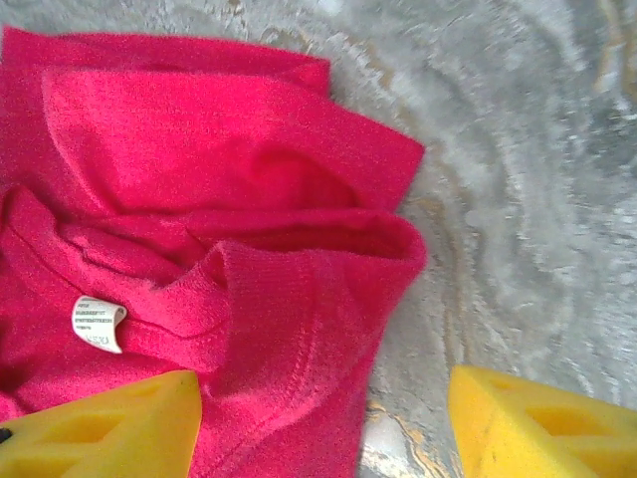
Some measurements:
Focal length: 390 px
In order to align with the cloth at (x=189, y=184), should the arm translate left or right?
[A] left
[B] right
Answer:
A
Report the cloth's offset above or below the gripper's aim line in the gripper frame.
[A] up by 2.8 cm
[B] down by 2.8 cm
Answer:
A
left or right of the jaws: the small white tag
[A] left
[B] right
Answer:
A
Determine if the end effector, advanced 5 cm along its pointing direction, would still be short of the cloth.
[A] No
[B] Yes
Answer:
B
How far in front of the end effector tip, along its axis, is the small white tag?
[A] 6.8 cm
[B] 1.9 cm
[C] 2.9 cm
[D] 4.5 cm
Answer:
D
